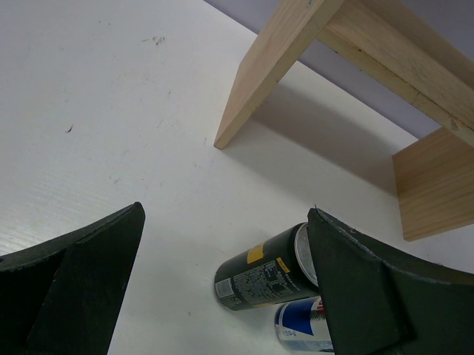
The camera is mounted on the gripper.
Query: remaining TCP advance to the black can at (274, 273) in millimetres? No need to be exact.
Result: About 8 mm along the axis.
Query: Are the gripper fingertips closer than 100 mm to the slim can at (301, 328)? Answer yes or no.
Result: No.
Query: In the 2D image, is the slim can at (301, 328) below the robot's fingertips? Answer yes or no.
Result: Yes.
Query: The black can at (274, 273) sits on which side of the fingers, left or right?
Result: Right, that's it.
